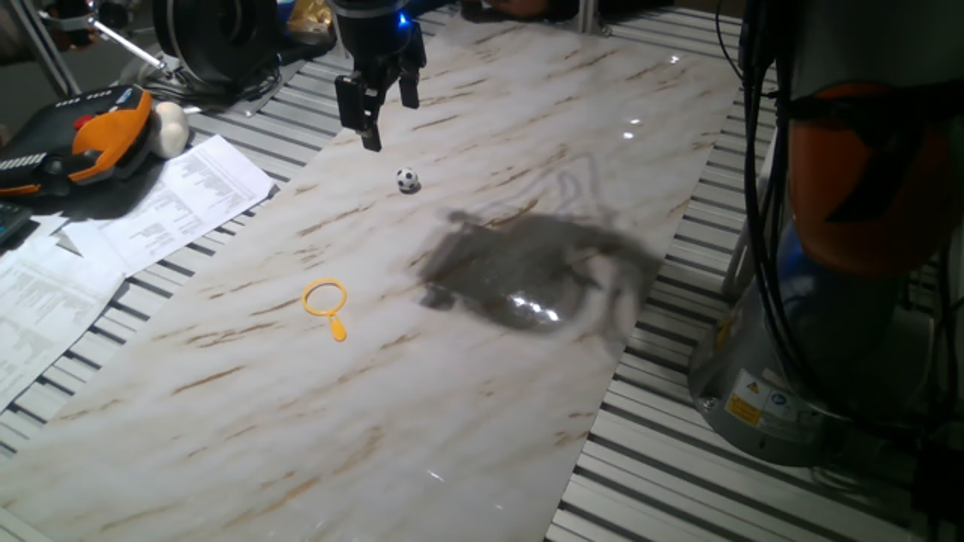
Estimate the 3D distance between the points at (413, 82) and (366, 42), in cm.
12.7
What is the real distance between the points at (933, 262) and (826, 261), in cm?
7.0
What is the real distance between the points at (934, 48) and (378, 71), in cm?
51.5
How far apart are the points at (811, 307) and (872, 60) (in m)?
0.270
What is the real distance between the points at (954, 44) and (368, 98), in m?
0.539
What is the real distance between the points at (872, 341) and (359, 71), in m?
0.579
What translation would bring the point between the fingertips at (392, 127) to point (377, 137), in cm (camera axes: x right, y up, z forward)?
-1.2, -2.1, -4.4
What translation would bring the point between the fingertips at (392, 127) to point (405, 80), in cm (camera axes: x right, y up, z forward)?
1.7, 5.6, -0.3
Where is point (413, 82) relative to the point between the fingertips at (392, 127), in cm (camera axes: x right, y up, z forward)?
2.6, 5.4, -0.2
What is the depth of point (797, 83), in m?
0.501
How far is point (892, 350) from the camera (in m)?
0.664
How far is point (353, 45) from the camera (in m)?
0.727
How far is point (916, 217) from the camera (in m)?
0.481
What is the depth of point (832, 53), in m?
0.475
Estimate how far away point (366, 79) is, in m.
0.746
